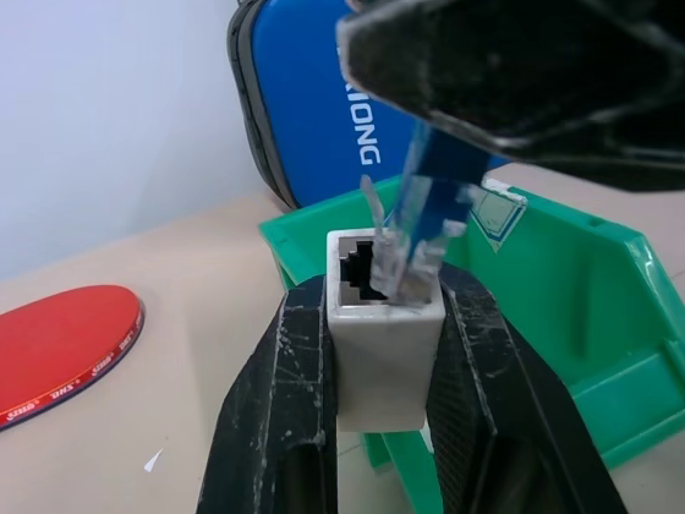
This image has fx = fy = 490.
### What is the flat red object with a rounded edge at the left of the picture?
It looks like a table tennis paddle.

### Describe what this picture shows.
Black gripper jaws hold a small white block with a socket in its top while a blue and clear plastic plug is held at it, with a green bin, a blue case and a red paddle behind.

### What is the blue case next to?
The blue case is next to the green bin, just behind it.

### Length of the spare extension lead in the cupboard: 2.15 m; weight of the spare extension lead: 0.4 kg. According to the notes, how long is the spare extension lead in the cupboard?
The spare extension lead is 2.15 m long.

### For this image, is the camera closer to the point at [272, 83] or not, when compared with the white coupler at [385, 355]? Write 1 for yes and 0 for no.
0

